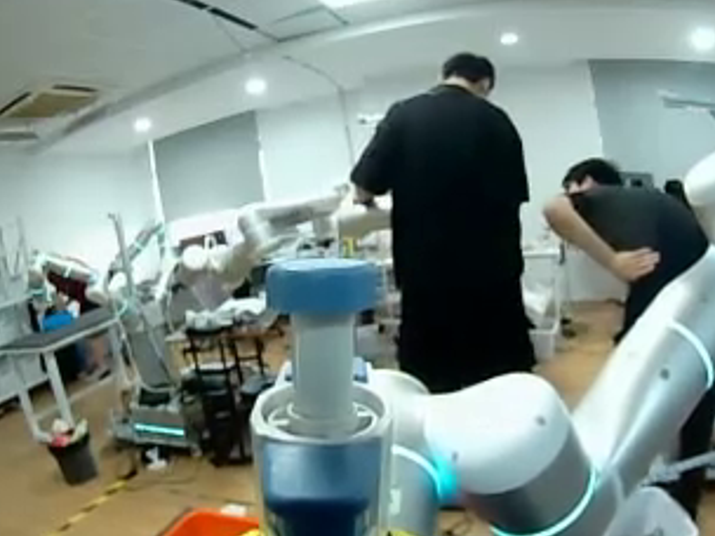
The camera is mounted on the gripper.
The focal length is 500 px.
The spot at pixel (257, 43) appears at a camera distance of 355.7 centimeters.
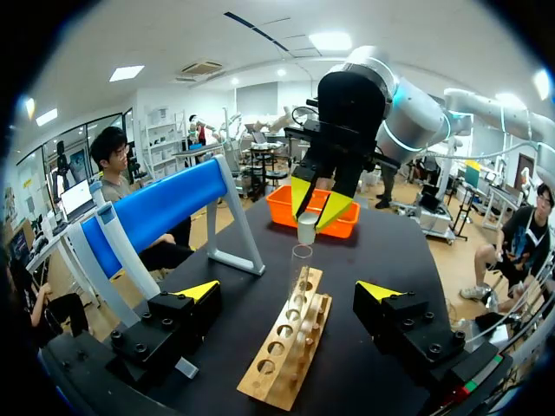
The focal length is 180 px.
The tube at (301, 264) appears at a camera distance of 18.0 centimeters.
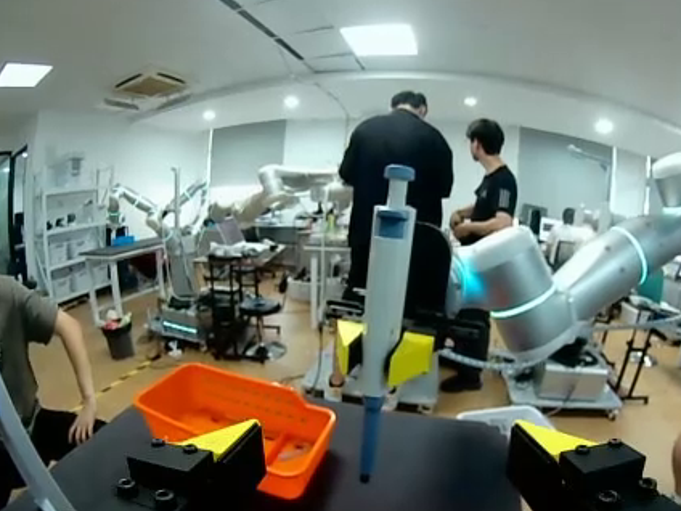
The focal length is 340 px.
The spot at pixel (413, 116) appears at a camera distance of 135.1 centimeters.
